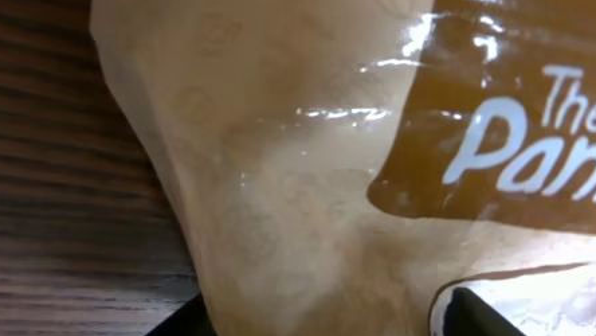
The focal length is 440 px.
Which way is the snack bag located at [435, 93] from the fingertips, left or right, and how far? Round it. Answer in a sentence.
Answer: The side offset from the fingertips to the snack bag located at [435, 93] works out to 2 cm to the right.
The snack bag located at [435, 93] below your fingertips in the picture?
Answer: No.
